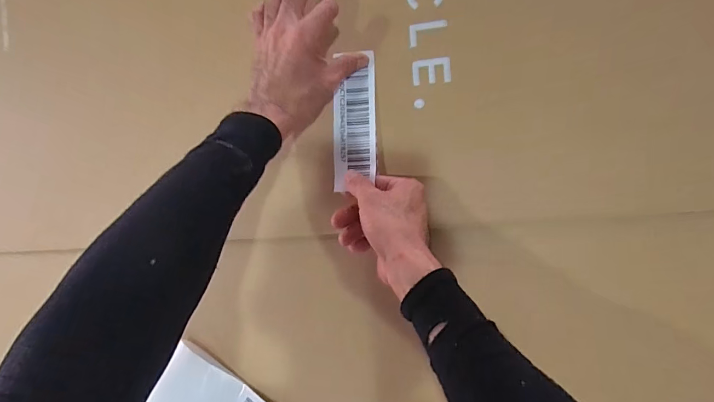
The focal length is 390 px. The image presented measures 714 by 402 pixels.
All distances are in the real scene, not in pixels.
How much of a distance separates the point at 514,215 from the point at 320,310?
0.236 metres

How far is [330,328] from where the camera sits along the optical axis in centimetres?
44.2

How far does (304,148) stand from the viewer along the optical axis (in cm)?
43.7

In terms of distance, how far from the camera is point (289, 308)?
1.465 ft

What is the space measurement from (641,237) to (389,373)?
30.0 cm

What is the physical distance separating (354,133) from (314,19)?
0.391 feet

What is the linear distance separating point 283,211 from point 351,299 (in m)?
0.125

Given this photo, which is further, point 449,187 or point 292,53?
point 449,187

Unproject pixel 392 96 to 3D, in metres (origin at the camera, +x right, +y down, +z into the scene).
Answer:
(0.038, -0.112, 0.420)

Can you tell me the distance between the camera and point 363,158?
0.415m

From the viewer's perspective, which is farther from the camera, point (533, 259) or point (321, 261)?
point (321, 261)

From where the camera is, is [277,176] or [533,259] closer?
[533,259]

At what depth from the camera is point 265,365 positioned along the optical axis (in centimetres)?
44.8

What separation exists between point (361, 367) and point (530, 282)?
7.97 inches

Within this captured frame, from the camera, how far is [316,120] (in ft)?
1.426

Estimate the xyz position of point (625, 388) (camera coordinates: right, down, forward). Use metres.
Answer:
(0.264, 0.184, 0.386)

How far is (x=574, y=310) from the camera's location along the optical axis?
394 mm

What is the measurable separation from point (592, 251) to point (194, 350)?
0.452 m

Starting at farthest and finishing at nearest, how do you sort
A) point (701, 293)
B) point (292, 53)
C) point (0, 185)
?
point (0, 185), point (701, 293), point (292, 53)

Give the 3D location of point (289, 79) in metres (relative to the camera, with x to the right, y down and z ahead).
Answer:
(-0.061, -0.112, 0.359)

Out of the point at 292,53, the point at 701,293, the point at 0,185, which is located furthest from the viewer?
the point at 0,185

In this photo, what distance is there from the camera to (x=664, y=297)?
394mm

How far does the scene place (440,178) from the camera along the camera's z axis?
416 millimetres
